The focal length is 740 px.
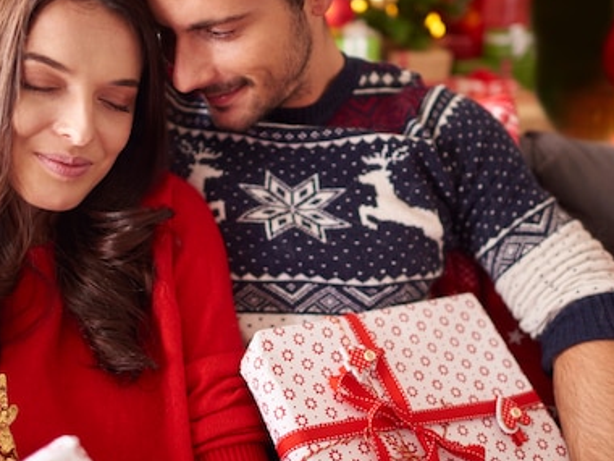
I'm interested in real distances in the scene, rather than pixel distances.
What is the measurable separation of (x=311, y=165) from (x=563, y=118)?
2794 mm

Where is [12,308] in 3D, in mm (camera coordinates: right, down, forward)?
(-424, 112, 1053)

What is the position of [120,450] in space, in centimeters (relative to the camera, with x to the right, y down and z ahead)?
(-27, 31, 104)

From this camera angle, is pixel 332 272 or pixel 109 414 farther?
pixel 332 272

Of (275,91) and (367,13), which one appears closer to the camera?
(275,91)

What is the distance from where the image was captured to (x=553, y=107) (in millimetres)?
3892

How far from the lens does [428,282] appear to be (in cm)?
137

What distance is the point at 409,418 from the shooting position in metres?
1.06

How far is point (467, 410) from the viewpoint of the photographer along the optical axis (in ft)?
3.70

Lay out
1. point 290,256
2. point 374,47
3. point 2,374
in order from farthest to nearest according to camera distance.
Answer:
point 374,47, point 290,256, point 2,374

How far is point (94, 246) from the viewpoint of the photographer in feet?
3.78

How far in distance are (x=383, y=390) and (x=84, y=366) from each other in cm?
44

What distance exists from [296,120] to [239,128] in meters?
0.12

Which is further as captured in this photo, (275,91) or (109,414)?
(275,91)

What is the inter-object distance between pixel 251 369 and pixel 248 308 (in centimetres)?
24

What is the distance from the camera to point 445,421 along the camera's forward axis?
110 centimetres

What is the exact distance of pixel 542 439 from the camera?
1.16 meters

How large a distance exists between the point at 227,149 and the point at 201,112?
0.30 ft

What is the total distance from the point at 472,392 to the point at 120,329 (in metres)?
0.55

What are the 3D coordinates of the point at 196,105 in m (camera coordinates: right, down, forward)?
(-0.21, -0.23, 1.39)

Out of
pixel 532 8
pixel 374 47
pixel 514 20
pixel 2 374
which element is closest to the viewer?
pixel 2 374

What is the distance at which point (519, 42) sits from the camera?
294cm

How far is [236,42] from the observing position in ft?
4.05
